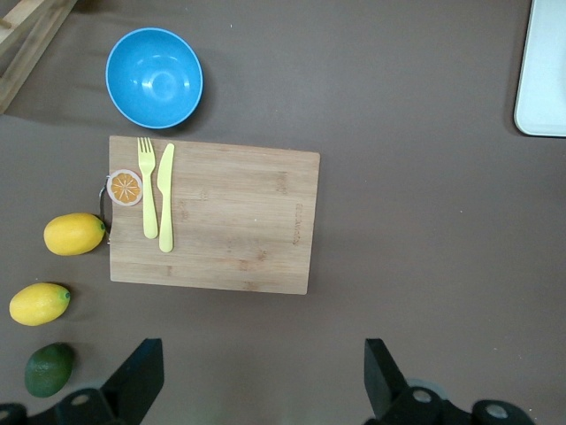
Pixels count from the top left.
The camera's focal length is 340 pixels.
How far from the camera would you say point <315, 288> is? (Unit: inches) 23.3
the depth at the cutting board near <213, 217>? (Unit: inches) 21.8
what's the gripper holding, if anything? nothing
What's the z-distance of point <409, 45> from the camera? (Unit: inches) 20.9
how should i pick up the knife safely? grip it by the handle
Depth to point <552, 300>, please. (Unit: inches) 24.1
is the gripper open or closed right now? open, jaws wide apart
